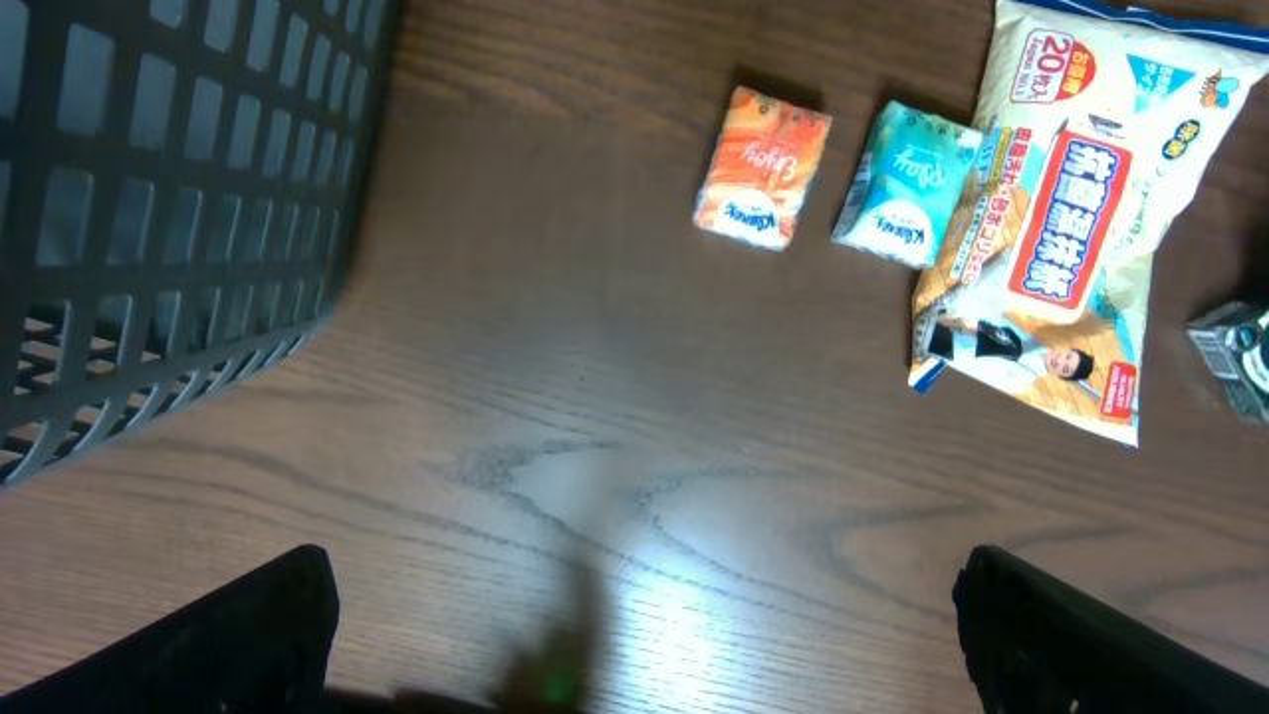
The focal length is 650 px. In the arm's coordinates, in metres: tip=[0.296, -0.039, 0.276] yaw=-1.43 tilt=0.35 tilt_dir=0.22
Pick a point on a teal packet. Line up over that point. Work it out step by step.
Teal packet: pixel (922, 149)
Spot straight below the gripper: (651, 364)
Offset right in the picture ≈ 0.137 m
Offset up in the picture ≈ 0.116 m
Picture right, in the arm's axes = (cos(yaw), sin(yaw)) = (cos(-1.43), sin(-1.43)) = (0.140, -0.990)
Picture up, in the arm's axes = (-sin(yaw), cos(yaw)) = (0.990, 0.140)
Move = offset right * picture right + offset up * picture up = 0.137 * (0.140, -0.990) + 0.116 * (0.990, 0.140) = (0.134, -0.119) m
New position = tip + move = (0.296, -0.039) + (0.134, -0.119) = (0.430, -0.158) m
Distance to move = sqrt(0.134^2 + (-0.119)^2) = 0.179 m
Lined up before moving (within 0.02 m)? 0.179 >= 0.02, so no
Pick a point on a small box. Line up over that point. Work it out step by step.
Small box: pixel (1226, 334)
Spot straight below the gripper: (651, 364)
Offset right in the picture ≈ 0.311 m
Offset up in the picture ≈ 0.025 m
Picture right, in the arm's axes = (cos(yaw), sin(yaw)) = (cos(-1.43), sin(-1.43)) = (0.140, -0.990)
Picture up, in the arm's axes = (-sin(yaw), cos(yaw)) = (0.990, 0.140)
Move = offset right * picture right + offset up * picture up = 0.311 * (0.140, -0.990) + 0.025 * (0.990, 0.140) = (0.068, -0.304) m
New position = tip + move = (0.296, -0.039) + (0.068, -0.304) = (0.364, -0.343) m
Distance to move = sqrt(0.068^2 + (-0.304)^2) = 0.312 m
Lined up before moving (within 0.02 m)? 0.312 >= 0.02, so no
